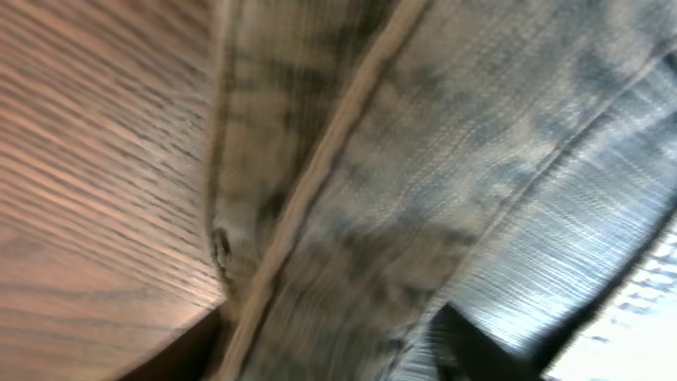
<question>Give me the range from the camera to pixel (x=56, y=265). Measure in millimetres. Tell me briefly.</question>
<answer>The z-distance from the camera to pixel (x=56, y=265) is 89 mm.</answer>
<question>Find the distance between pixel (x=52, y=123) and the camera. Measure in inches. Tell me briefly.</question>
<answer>Pixel (x=52, y=123) has a depth from the camera of 2.7 in.</answer>
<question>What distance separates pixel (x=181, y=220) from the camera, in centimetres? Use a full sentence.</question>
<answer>Seen from the camera, pixel (x=181, y=220) lies at a depth of 8.0 cm.</answer>
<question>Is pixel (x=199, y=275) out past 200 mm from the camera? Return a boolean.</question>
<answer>False</answer>
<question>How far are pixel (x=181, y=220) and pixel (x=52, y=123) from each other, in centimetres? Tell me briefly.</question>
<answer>The 3D distance between pixel (x=181, y=220) and pixel (x=52, y=123) comes to 3.2 cm.</answer>
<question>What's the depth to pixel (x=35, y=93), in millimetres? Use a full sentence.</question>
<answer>In this image, the depth of pixel (x=35, y=93) is roughly 66 mm.</answer>
